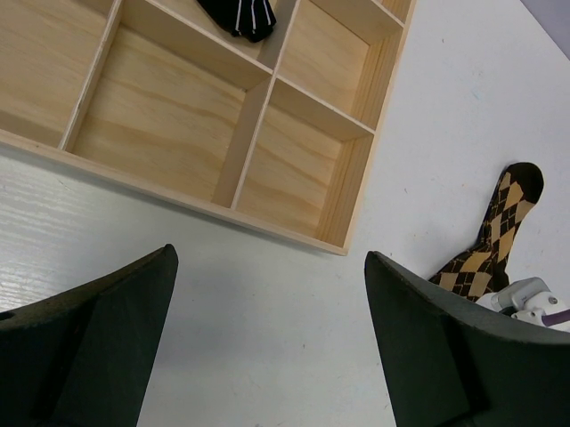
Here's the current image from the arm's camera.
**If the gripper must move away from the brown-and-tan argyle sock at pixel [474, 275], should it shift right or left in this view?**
left

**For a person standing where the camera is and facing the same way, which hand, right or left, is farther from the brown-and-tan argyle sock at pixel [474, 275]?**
left

